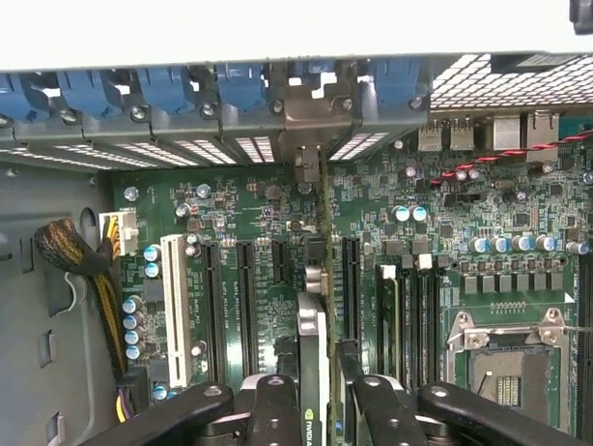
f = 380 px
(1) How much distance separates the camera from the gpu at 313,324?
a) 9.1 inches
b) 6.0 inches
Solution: b
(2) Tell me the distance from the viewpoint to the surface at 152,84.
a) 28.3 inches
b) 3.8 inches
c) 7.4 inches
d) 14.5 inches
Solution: b
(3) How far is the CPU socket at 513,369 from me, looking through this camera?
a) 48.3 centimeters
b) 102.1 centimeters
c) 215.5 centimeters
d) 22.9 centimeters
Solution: d
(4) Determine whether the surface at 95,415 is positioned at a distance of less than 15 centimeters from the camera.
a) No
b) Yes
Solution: a
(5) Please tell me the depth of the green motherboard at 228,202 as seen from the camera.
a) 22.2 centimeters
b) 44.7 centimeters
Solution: a
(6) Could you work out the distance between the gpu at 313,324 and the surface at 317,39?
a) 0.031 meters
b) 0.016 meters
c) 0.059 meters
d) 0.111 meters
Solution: d
